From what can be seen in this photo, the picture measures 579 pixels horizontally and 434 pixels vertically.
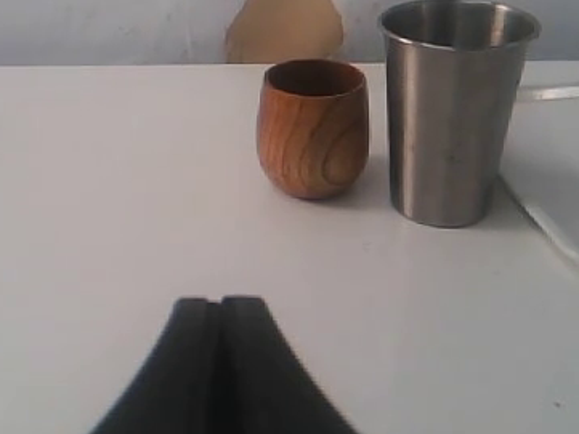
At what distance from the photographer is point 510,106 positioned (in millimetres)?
459

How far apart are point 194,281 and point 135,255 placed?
0.04 meters

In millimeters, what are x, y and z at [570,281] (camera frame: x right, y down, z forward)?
(149, 33, 451)

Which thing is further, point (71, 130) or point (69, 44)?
point (69, 44)

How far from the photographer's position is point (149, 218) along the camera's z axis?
493 millimetres

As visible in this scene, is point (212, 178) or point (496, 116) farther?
point (212, 178)

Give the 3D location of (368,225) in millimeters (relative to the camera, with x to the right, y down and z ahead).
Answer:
(48, 4, 494)

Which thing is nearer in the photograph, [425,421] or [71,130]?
[425,421]

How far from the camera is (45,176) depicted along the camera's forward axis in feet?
1.75

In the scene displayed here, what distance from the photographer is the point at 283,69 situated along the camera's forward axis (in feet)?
1.70

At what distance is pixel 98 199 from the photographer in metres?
0.51

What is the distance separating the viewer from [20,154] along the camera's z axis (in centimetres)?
56.2

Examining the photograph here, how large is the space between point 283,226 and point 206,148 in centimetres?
11.8

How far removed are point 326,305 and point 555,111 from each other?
0.30 m

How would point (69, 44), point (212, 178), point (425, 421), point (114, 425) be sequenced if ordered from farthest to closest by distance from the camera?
point (69, 44)
point (212, 178)
point (425, 421)
point (114, 425)

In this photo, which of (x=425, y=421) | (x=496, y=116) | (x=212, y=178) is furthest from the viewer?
(x=212, y=178)

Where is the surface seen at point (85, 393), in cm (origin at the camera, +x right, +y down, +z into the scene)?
(-9.4, 8.1, 36.7)

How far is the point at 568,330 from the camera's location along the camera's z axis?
1.365 ft

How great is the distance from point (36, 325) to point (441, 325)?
206 mm

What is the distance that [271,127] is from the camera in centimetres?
49.0

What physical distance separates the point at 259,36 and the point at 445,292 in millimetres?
386

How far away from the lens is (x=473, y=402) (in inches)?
14.66

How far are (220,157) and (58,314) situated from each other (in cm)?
19.3
